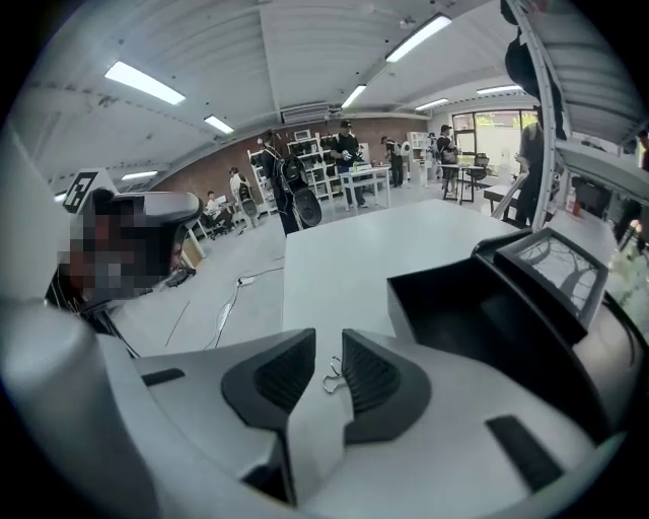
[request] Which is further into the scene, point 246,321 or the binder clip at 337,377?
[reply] point 246,321
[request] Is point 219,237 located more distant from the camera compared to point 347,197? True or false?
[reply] true
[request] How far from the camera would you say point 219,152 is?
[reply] approx. 12 feet
